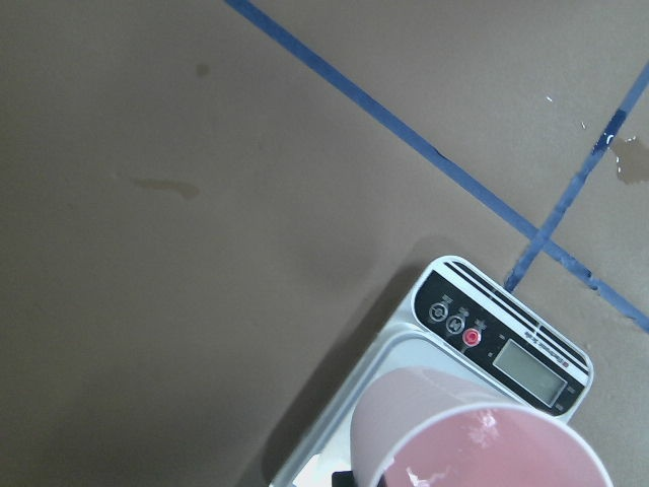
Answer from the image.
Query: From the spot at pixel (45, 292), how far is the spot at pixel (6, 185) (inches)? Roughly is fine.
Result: about 3 inches
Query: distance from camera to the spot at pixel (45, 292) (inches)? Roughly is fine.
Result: about 12 inches
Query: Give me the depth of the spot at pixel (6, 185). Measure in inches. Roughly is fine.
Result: about 11 inches
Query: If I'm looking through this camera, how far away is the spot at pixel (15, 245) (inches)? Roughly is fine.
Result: about 11 inches
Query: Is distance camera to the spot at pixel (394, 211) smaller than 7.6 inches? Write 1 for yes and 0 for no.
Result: 0
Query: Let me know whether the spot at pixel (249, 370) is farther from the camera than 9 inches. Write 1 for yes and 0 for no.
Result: 1
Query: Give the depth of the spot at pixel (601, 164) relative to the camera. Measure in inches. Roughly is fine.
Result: about 14 inches
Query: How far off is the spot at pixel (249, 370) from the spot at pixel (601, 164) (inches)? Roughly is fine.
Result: about 12 inches
